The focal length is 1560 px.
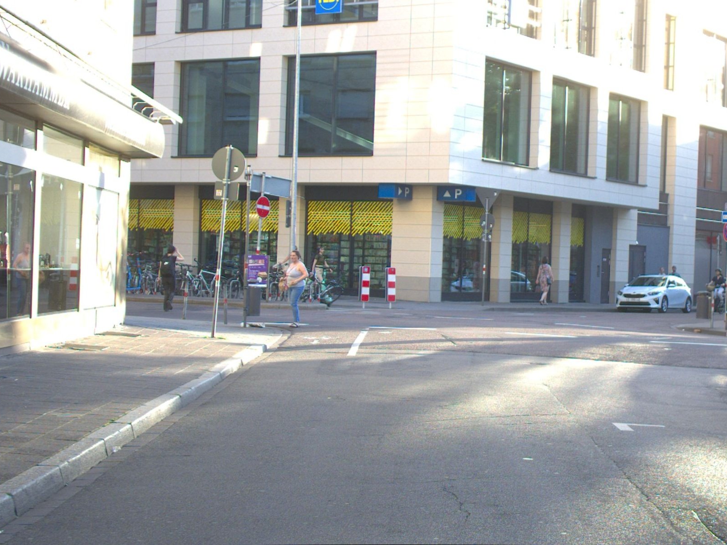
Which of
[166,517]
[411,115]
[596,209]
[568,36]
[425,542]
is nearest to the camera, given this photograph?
[425,542]

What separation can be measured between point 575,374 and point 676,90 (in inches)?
1732

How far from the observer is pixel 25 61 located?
17.1 m

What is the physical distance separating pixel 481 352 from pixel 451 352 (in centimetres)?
49

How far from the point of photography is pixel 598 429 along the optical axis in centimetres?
1395

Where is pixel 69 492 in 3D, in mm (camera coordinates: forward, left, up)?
(10095, 1899, -1413)

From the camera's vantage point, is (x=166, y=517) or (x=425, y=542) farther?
(x=166, y=517)

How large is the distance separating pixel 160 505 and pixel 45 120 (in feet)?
40.3

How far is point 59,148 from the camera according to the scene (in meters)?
24.0

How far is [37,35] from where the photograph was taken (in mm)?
19922

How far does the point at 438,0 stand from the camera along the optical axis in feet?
162

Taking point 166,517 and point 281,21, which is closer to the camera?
point 166,517

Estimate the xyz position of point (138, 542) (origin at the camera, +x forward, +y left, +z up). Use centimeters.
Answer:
(825, 119, -142)

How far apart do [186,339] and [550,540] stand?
16786 millimetres

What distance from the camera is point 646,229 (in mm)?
64067

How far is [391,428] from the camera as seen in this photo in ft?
44.9

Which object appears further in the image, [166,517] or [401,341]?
[401,341]

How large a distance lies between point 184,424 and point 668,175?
5104 centimetres

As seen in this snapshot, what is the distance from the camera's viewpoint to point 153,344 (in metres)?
23.3

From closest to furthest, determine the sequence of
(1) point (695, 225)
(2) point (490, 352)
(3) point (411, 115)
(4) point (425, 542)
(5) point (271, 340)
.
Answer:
(4) point (425, 542)
(2) point (490, 352)
(5) point (271, 340)
(3) point (411, 115)
(1) point (695, 225)

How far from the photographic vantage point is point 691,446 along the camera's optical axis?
13026 millimetres

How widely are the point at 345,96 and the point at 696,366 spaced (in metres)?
55.2

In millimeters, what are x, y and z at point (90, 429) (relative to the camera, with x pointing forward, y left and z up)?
(12394, 2170, -1239)
